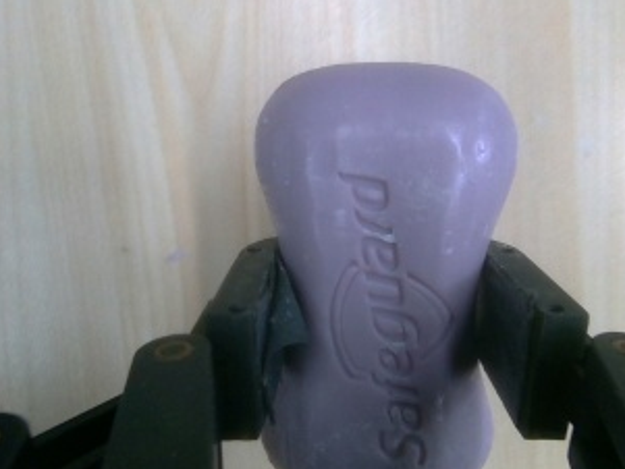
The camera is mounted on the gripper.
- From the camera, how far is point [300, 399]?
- Approximately 8.2 cm.
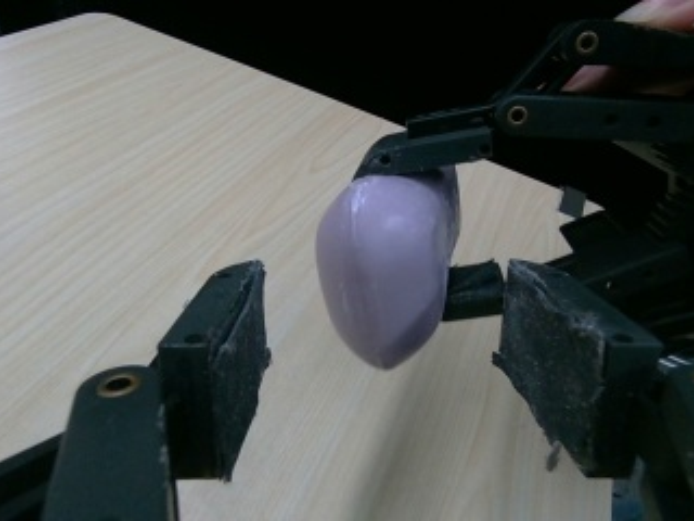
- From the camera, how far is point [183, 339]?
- Approximately 6.9 cm.
